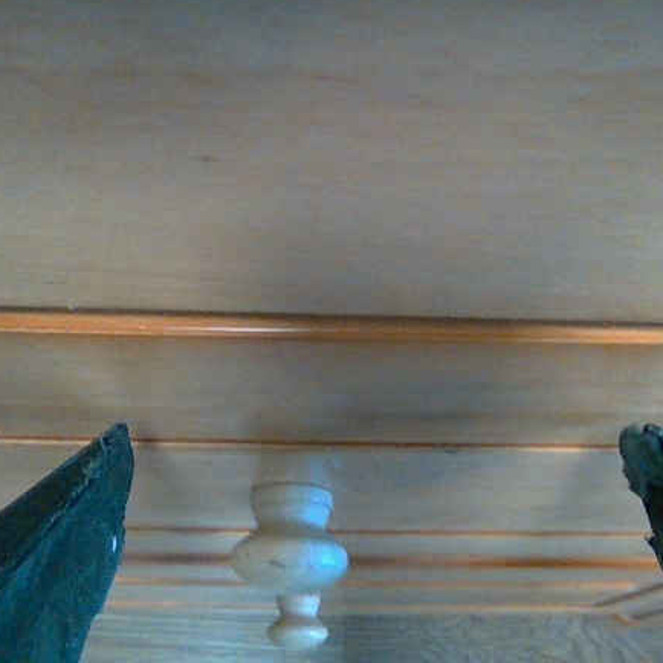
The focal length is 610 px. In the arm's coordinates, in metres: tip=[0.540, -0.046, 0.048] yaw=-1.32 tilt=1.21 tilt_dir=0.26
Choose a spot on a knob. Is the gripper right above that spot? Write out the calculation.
Knob: pixel (291, 555)
Spot straight below the gripper: (371, 439)
Offset right in the image ≈ -0.015 m
Offset up in the image ≈ -0.009 m
Image right, in the arm's axes = (cos(yaw), sin(yaw)) = (cos(-1.32), sin(-1.32)) = (0.248, -0.969)
Image up, in the arm's axes = (-sin(yaw), cos(yaw)) = (0.969, 0.248)
Move = offset right × image right + offset up × image up = -0.015 × (0.248, -0.969) + (-0.009) × (0.969, 0.248) = (-0.012, 0.012) m
Target = tip + move = (0.540, -0.046) + (-0.012, 0.012) = (0.528, -0.034) m
Distance to move = √((-0.012)² + 0.012²) = 0.017 m
Lined up (within 0.02 m)? 0.017 < 0.02, so yes
